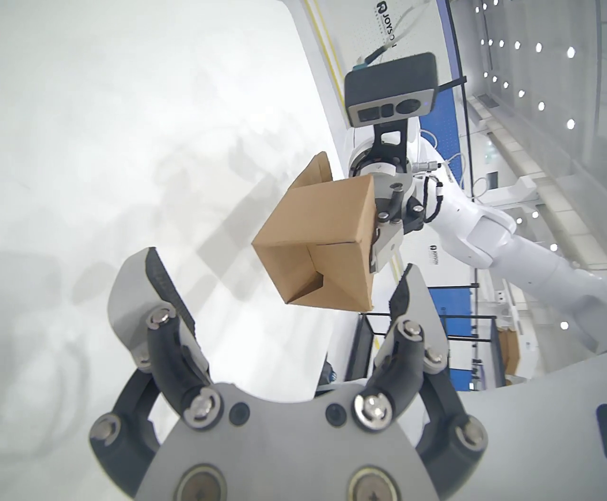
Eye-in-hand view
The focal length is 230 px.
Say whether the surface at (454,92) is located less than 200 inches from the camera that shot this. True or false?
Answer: True.
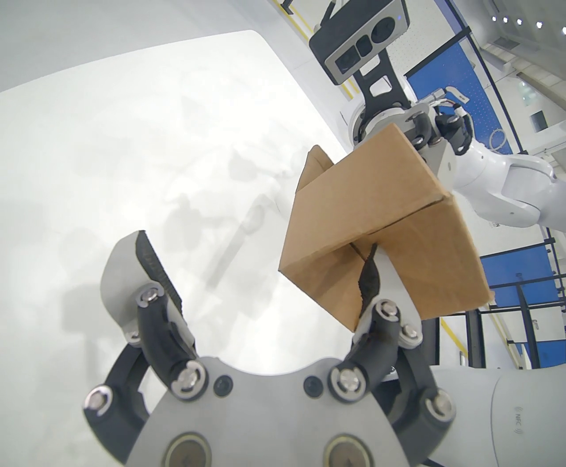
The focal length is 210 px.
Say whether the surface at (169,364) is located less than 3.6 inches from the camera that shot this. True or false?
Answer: True.
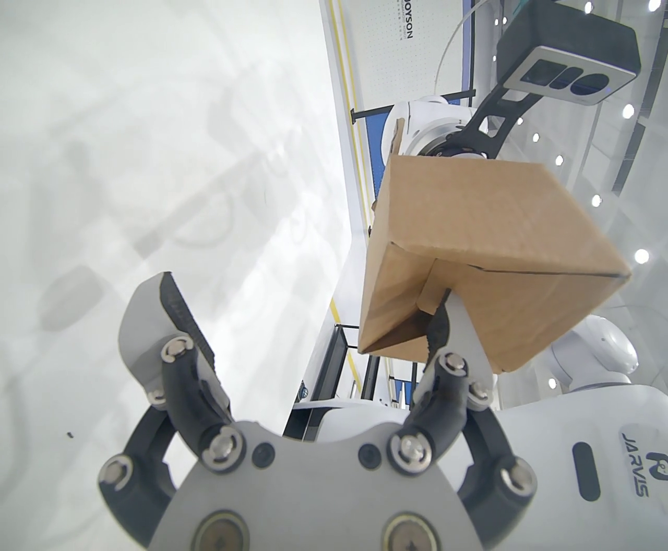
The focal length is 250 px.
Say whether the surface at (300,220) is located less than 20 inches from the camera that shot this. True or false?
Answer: True.
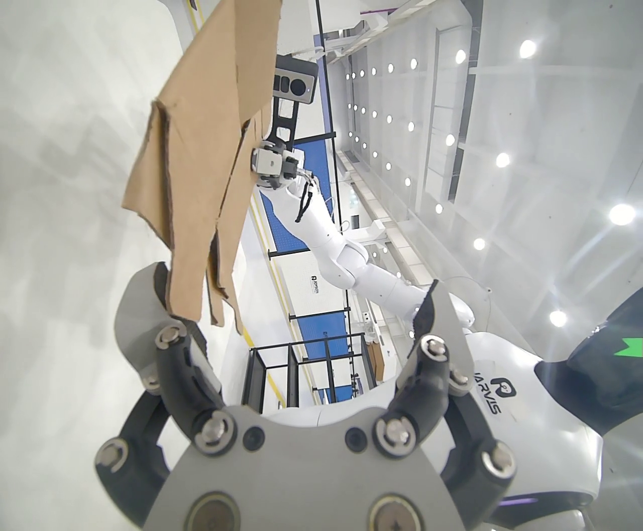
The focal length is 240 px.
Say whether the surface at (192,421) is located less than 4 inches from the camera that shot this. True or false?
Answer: True.
